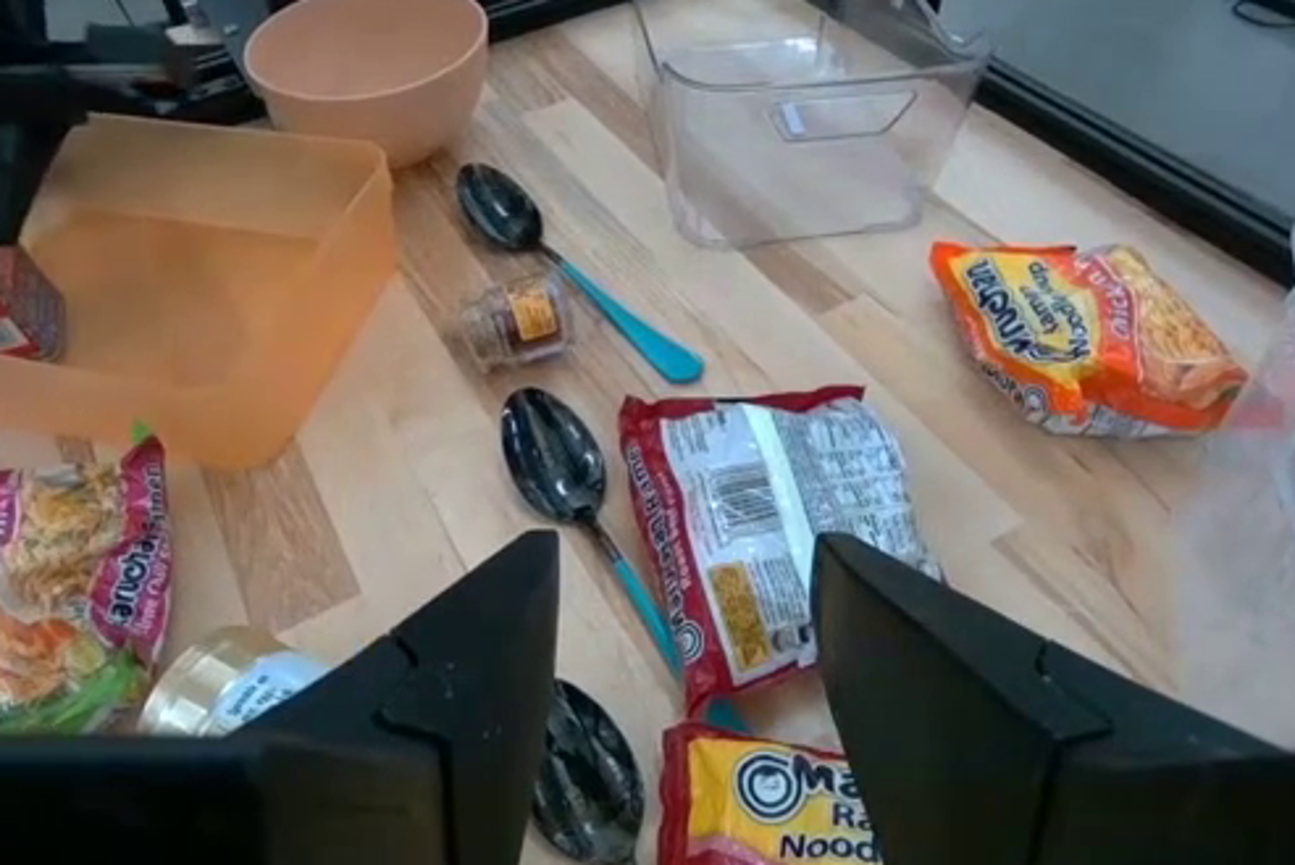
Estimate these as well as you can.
- If this photo were printed on thin paper and viewed through the back against a light, would the orange ramen packet @ <1094, 345> appear to the right or left of the small spice jar @ <516, 322>?
- left
- If the small spice jar @ <516, 322> tows the orange ramen packet @ <1094, 345> behind it, which way is the pair heading in the image, right or left?
- left
- Could a hand that only just wraps around the small spice jar @ <516, 322> manage to wrap around the orange ramen packet @ <1094, 345>?
- no
- With a single light equally far from each, which of the orange ramen packet @ <1094, 345> or the small spice jar @ <516, 322> would shade a bigger patch of the surface behind it?
- the orange ramen packet
